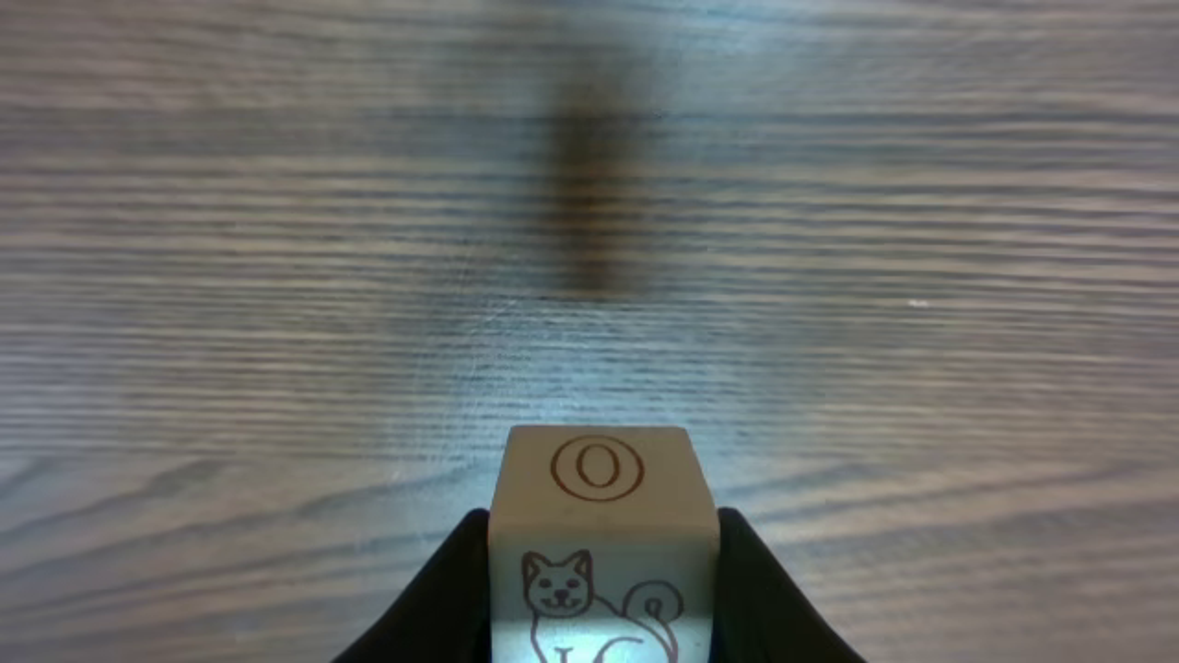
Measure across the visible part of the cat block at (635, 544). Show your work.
Actual span ≈ 3.0 cm
Opposite edges: (490, 544), (717, 544)
Apparent span = 717 - 490 = 227 px
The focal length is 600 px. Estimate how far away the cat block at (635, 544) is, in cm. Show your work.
Distance = focal length × actual span / apparent span = 600 × 3.0 / 227 = 7.9 cm
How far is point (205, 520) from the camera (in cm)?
17.3
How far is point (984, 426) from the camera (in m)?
0.157
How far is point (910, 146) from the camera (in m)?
0.132
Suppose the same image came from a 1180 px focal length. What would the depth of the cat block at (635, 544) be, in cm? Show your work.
Distance = focal length × actual span / apparent span = 1180 × 3.0 / 227 = 15.6 cm
